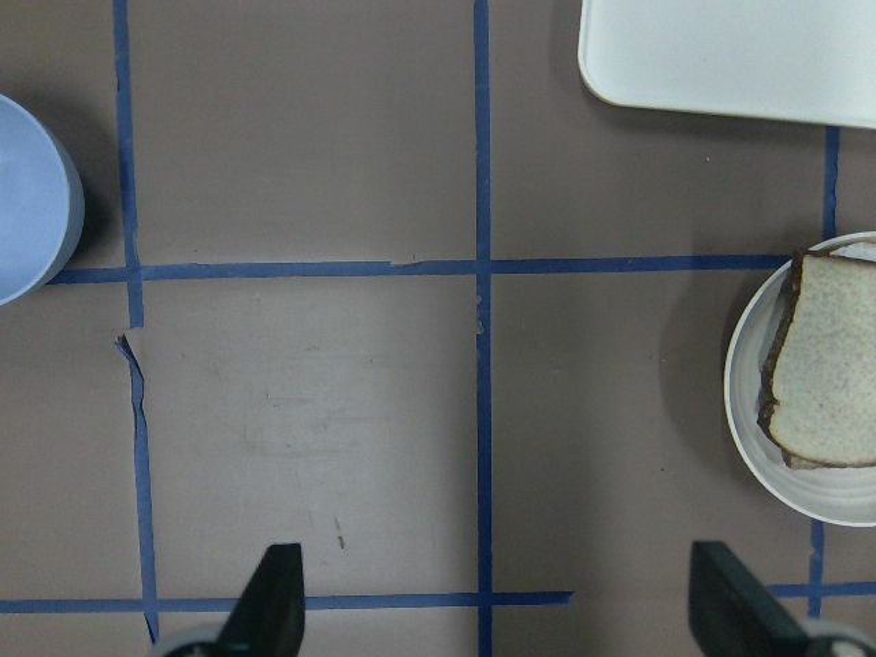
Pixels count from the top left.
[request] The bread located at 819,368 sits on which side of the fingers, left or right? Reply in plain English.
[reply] right
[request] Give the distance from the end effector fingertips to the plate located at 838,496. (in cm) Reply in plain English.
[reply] Looks like 39.9 centimeters.
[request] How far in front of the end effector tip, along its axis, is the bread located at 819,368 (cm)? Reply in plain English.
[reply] About 25.8 centimeters along the axis.
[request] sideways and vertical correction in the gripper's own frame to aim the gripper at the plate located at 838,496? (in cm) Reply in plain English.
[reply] It's 27.0 centimeters right and 9.1 centimeters down in the gripper's frame.
